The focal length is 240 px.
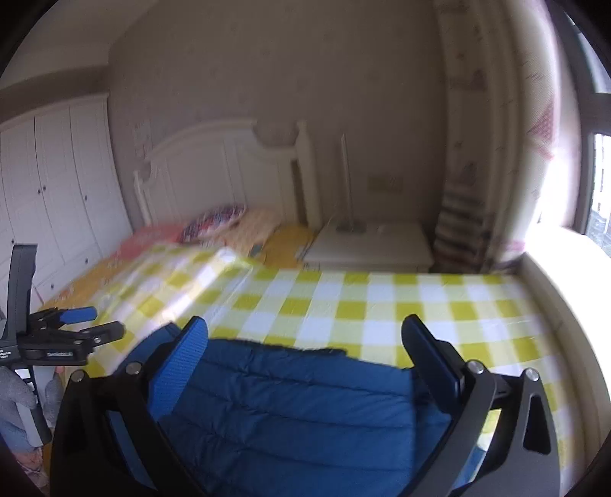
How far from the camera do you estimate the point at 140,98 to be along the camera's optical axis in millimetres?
1257

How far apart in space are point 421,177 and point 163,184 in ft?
5.557

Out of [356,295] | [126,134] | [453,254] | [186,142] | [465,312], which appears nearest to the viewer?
[465,312]

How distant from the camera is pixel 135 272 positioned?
23.44 inches

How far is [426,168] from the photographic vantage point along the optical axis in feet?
3.252

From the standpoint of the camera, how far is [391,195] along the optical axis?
111.1cm

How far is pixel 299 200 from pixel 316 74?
0.689m

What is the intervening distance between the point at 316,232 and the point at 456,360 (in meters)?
1.191

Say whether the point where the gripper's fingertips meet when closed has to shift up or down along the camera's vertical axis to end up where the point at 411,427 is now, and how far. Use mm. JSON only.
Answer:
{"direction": "down", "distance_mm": 170}

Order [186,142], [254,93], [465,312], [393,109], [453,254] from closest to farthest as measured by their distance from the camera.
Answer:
[465,312], [453,254], [393,109], [254,93], [186,142]

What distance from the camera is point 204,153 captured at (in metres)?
1.278

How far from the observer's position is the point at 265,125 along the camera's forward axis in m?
1.134

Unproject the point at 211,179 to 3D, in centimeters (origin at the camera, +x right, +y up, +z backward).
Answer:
(-57.6, 46.3, -135.0)

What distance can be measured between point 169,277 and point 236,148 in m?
0.922

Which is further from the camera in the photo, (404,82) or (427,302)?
(404,82)

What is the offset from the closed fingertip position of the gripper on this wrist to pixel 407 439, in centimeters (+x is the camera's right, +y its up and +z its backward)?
(11.9, -17.8, -6.3)

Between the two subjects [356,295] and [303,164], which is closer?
[356,295]

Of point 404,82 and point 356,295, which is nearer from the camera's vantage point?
point 356,295

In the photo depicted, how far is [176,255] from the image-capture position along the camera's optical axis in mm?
643

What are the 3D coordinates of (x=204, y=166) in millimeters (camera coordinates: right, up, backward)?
(-618, 547, -1320)

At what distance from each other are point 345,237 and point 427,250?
1.240ft

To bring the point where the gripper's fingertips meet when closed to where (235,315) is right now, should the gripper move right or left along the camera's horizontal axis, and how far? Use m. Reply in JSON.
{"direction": "left", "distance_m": 0.145}

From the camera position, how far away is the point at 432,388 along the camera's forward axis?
71mm

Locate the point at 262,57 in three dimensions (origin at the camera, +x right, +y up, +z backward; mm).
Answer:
(-224, 1069, -950)

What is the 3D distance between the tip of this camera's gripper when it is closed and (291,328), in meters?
0.312

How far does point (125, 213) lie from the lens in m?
1.860

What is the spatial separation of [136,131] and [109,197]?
711mm
